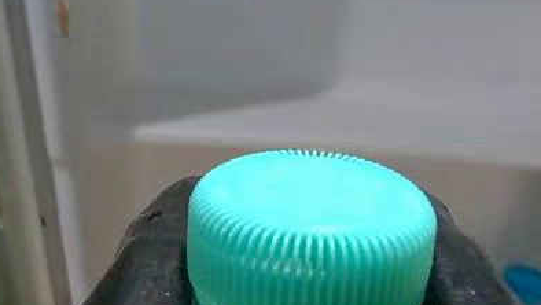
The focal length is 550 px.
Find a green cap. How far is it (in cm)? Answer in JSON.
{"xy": [309, 243], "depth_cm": 6.0}
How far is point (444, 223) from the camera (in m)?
0.076
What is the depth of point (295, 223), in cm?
6.3
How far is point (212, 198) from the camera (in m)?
0.069
